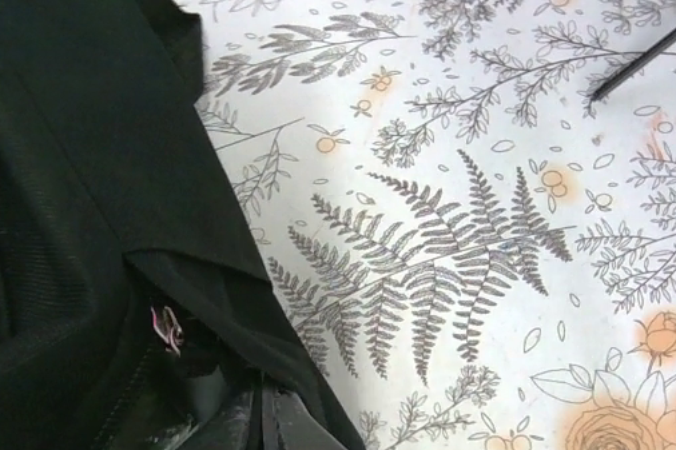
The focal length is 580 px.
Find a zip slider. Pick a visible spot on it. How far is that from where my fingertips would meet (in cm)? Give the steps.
Where the fingertips would meet: pixel (262, 382), depth ≈ 14.9 cm
Zip slider: pixel (167, 330), depth ≈ 15.6 cm
Ahead = object depth - fingertip depth = 15.6 - 14.9 = 0.7 cm
Right of the fingertips ≈ -2.6 cm
Down from the fingertips ≈ -1.3 cm
Total distance = sqrt(ahead^2 + right^2 + down^2) = sqrt(0.7^2 + (-2.6)^2 + (-1.3)^2) = 3.0 cm
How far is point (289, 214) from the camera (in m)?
0.28
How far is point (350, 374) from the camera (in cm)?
26.2
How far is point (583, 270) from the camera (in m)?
0.26
